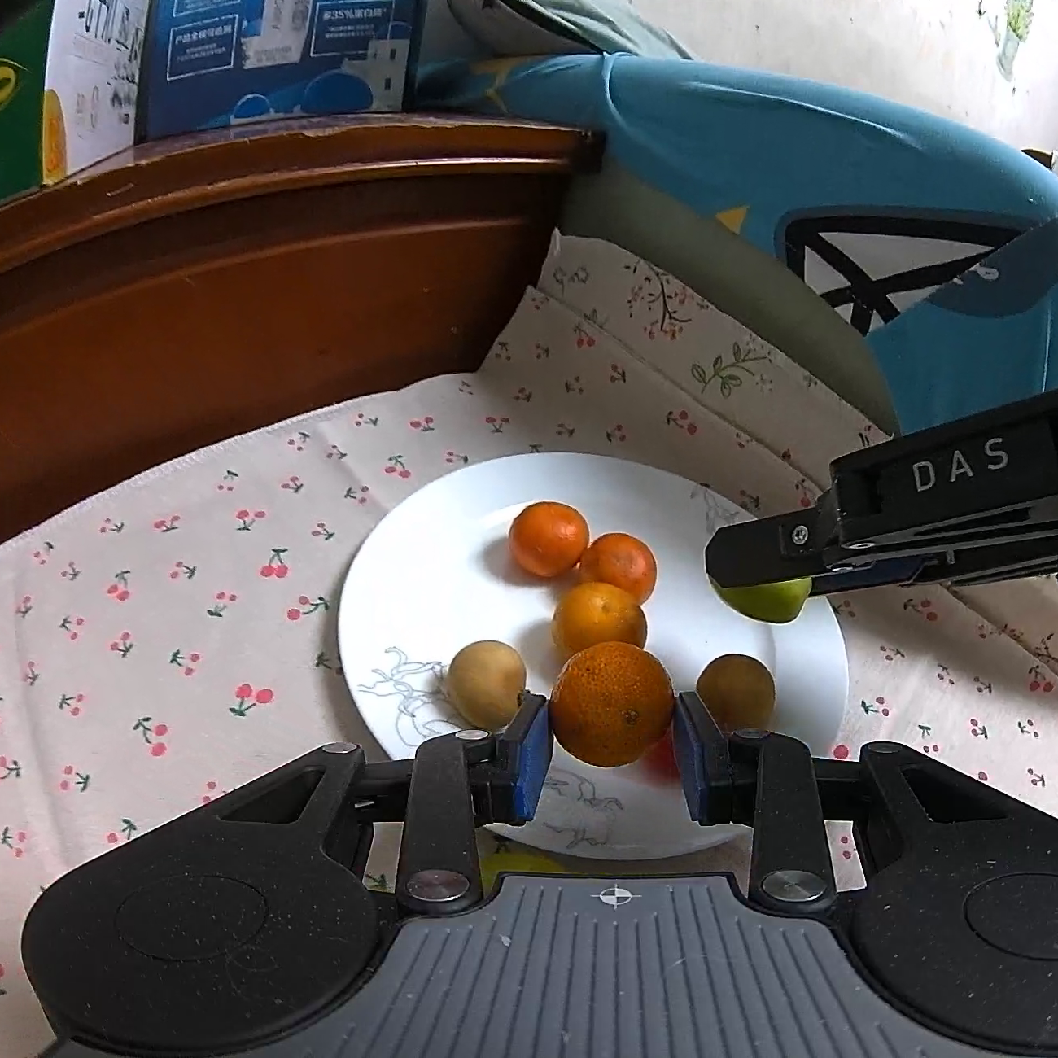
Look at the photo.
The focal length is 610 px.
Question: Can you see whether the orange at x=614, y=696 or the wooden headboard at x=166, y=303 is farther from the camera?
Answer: The wooden headboard is deeper.

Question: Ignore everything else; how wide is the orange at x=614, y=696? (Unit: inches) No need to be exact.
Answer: Around 1 inch, I'd say.

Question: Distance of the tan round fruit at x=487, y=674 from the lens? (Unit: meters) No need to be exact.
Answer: The tan round fruit at x=487, y=674 sits about 0.19 meters away.

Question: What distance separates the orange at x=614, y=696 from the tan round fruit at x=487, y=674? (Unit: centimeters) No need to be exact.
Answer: ~6 centimeters

